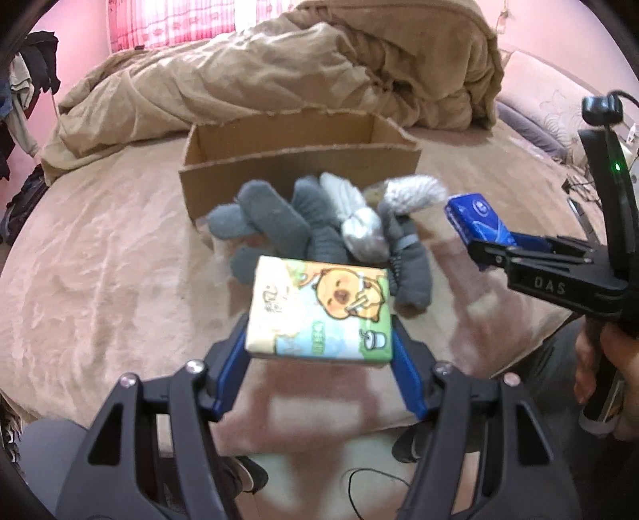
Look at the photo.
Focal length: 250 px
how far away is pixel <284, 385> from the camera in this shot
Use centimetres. 15.8
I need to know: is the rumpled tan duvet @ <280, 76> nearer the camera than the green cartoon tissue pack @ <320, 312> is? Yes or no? No
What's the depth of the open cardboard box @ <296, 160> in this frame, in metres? 0.204
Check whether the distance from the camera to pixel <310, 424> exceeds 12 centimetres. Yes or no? Yes
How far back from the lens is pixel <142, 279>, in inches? 7.4
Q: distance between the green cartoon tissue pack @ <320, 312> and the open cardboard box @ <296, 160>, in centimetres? 15.1
